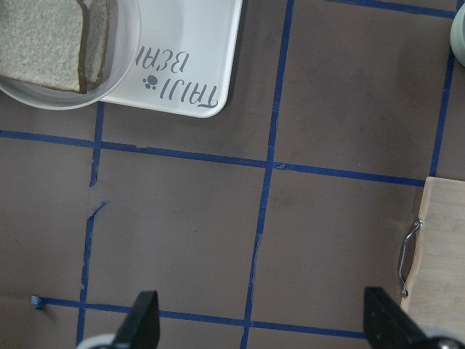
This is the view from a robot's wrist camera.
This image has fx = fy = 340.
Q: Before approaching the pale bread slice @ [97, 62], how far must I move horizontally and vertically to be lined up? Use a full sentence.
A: Lining the jaws up with the pale bread slice @ [97, 62] requires a translation of 0.188 m to the left and 0.171 m up.
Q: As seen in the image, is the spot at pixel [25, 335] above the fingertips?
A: No.
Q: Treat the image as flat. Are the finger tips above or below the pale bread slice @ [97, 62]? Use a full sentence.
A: In the image, the finger tips are below the pale bread slice @ [97, 62].
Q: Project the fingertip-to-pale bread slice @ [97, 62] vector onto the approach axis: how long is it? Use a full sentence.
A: The approach-axis offset between the TCP and the pale bread slice @ [97, 62] is 0.295 m.
